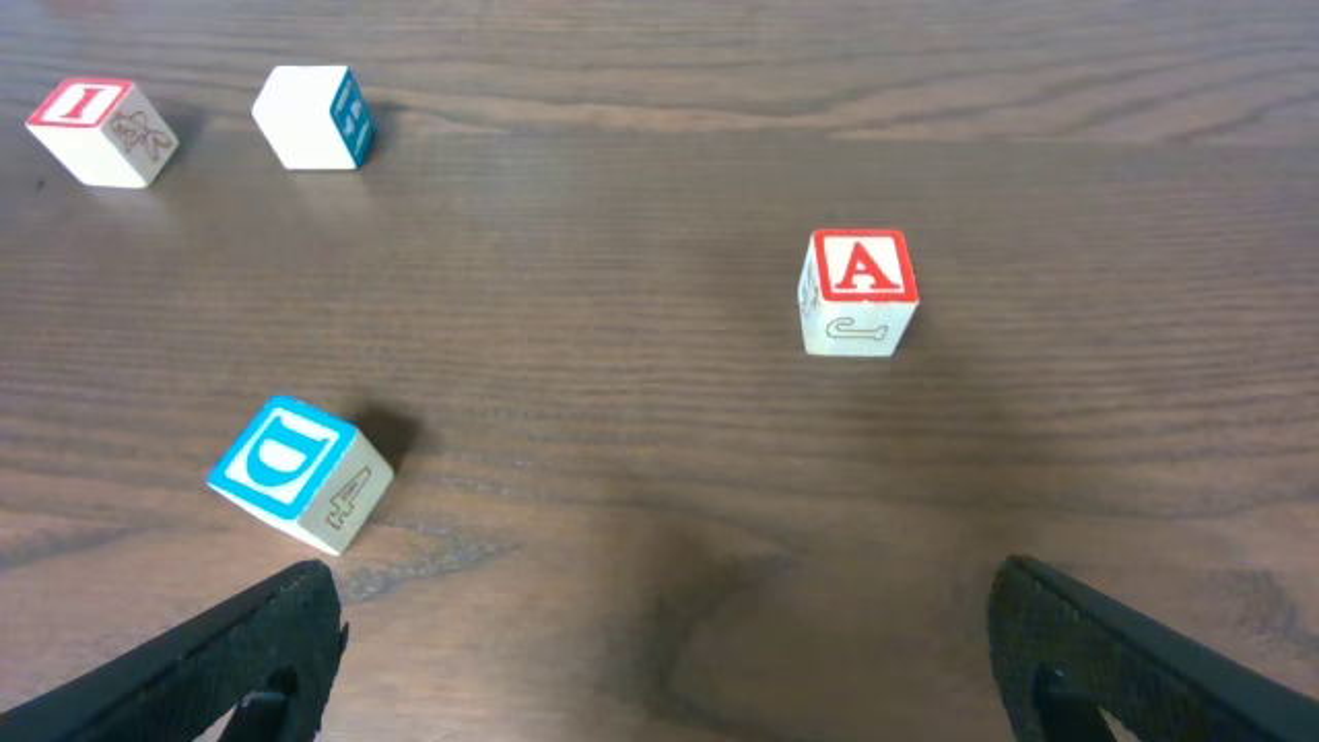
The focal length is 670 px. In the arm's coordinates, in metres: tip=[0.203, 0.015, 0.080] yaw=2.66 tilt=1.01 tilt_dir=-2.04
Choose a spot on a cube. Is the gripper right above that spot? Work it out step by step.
Cube: at (858, 297)
Going straight down, the gripper lands at: (662, 700)
Gap right in the image ≈ 0.060 m
Gap up in the image ≈ 0.107 m
Image right, in the arm's axes = (cos(yaw), sin(yaw)) = (cos(2.66), sin(2.66)) = (-0.886, 0.463)
Image up, in the arm's axes = (-sin(yaw), cos(yaw)) = (-0.463, -0.886)
Move = gap right × image right + gap up × image up = 0.060 × (-0.886, 0.463) + 0.107 × (-0.463, -0.886) = (-0.103, -0.067) m
New position = tip + move = (0.203, 0.015) + (-0.103, -0.067) = (0.100, -0.052) m
Distance to move = √((-0.103)² + (-0.067)²) = 0.123 m
Lined up (within 0.02 m)? 0.123 ≥ 0.02, so no
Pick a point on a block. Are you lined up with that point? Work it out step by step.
Block: at (303, 475)
Going straight down, the gripper lands at: (662, 700)
Gap right in the image ≈ -0.093 m
Gap up in the image ≈ 0.050 m
Image right, in the arm's axes = (cos(yaw), sin(yaw)) = (cos(2.66), sin(2.66)) = (-0.886, 0.463)
Image up, in the arm's axes = (-sin(yaw), cos(yaw)) = (-0.463, -0.886)
Move = gap right × image right + gap up × image up = -0.093 × (-0.886, 0.463) + 0.050 × (-0.463, -0.886) = (0.059, -0.087) m
New position = tip + move = (0.203, 0.015) + (0.059, -0.087) = (0.262, -0.072) m
Distance to move = √(0.059² + (-0.087)²) = 0.105 m
Lined up (within 0.02 m)? 0.105 ≥ 0.02, so no
